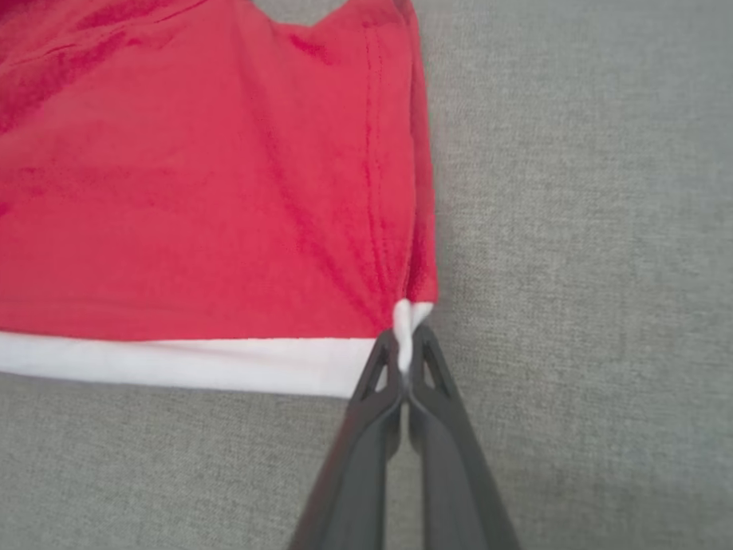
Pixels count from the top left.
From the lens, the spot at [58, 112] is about 19 centimetres away.
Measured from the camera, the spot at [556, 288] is 12 centimetres away.
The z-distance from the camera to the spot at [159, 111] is 18 centimetres.
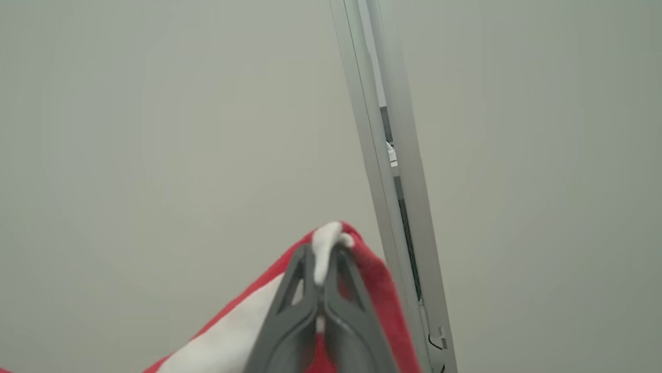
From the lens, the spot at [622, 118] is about 45 centimetres away.
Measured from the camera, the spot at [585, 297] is 50 centimetres away.
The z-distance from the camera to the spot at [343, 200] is 55 centimetres.
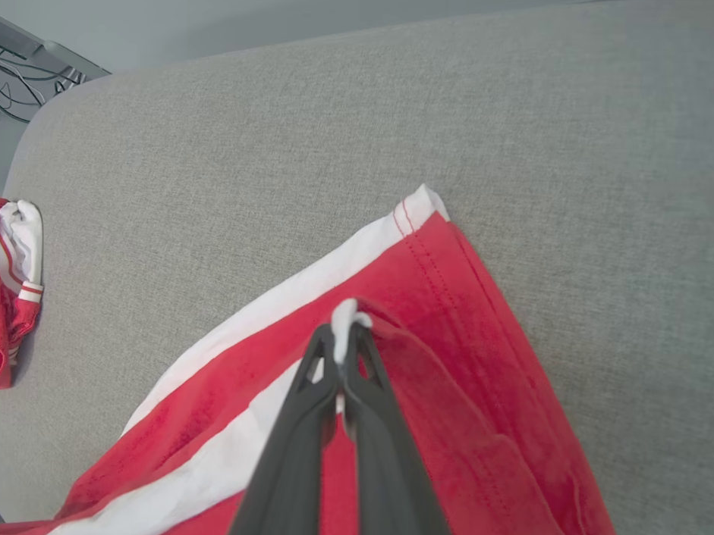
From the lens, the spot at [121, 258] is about 25 centimetres away.
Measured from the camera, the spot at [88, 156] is 30 centimetres away.
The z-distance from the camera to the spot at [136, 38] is 57 centimetres.
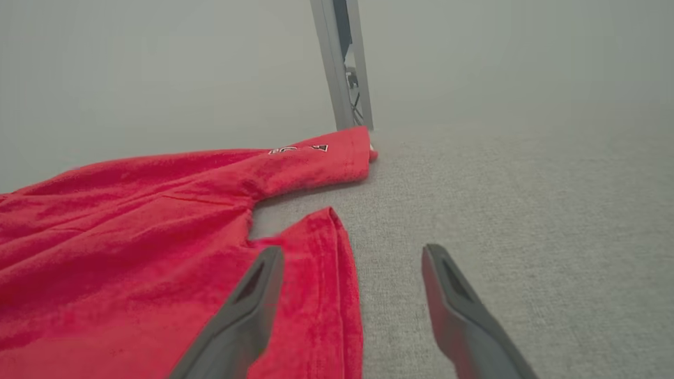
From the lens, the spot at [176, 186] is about 26 centimetres away.
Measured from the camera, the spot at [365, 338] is 15 centimetres away.
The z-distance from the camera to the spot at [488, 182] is 23 centimetres.
